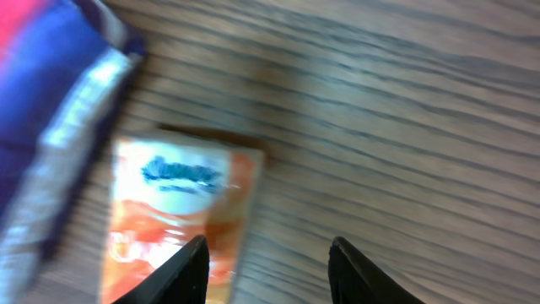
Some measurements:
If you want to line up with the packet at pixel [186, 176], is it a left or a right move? Left.
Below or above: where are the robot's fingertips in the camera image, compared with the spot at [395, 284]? Above.
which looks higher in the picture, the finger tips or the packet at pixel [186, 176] The packet at pixel [186, 176].
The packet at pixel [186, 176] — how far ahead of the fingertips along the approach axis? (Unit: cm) 1.4 cm.
